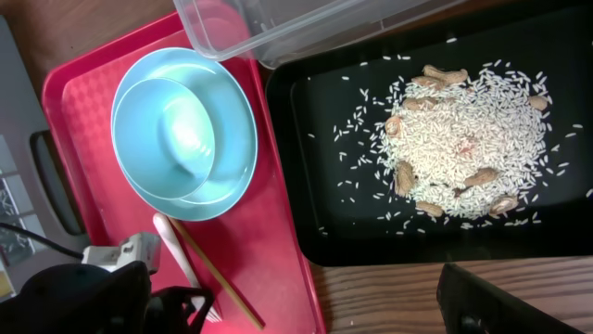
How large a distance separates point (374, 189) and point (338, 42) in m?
0.140

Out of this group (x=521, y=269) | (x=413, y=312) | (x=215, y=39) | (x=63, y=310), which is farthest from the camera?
(x=413, y=312)

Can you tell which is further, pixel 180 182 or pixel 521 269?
pixel 180 182

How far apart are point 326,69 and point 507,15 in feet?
0.467

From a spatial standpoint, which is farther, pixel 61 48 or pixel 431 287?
pixel 61 48

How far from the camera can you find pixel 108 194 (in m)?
0.396

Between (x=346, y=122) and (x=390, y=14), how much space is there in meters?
0.097

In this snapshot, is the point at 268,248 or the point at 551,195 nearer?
the point at 551,195

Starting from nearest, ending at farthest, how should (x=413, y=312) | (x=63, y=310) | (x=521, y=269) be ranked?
(x=63, y=310)
(x=521, y=269)
(x=413, y=312)

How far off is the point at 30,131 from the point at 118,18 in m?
0.195

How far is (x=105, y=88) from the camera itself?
0.361m

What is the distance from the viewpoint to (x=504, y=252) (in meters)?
0.243

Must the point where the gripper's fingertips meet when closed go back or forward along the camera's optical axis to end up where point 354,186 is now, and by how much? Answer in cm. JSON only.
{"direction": "forward", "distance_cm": 19.9}

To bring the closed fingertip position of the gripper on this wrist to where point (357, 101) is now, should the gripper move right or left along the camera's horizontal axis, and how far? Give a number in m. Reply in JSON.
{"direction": "right", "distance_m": 0.059}

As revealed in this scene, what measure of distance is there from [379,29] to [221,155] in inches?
7.19

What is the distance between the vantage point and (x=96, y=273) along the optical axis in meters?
0.216

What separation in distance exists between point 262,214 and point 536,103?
0.874ft

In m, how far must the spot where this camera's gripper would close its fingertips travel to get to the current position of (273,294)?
0.279

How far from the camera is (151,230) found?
1.265 ft

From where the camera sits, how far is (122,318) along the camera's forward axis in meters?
0.081

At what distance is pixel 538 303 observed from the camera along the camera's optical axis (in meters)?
0.268

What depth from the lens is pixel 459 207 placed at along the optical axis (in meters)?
0.268

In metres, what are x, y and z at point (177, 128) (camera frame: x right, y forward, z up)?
(-0.131, 0.338, 0.043)

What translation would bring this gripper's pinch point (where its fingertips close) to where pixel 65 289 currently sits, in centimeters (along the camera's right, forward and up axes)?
(-14.8, 9.9, -4.5)

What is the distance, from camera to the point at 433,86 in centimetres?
25.3

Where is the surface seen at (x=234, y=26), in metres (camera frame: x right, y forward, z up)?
(-0.054, 0.274, 0.128)

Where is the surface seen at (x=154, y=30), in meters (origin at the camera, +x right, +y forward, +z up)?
(-0.147, 0.315, 0.144)
